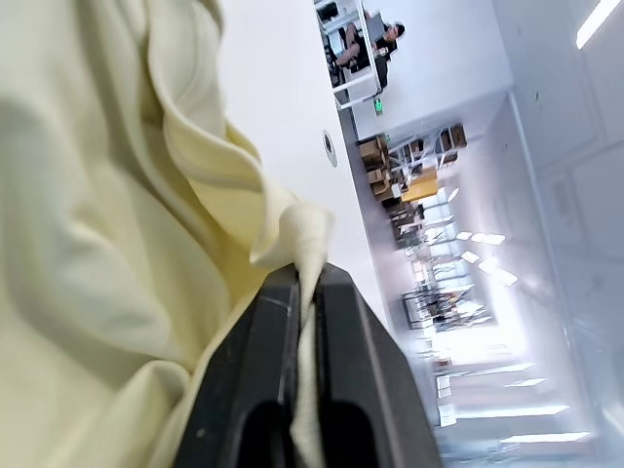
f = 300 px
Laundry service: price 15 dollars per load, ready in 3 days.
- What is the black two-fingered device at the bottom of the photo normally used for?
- It is used for gripping and holding objects.
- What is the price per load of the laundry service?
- 15 dollars
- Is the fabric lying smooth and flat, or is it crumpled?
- It is crumpled, with loose folds.
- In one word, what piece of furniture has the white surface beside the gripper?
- Table
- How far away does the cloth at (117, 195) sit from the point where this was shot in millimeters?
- ~102 millimetres
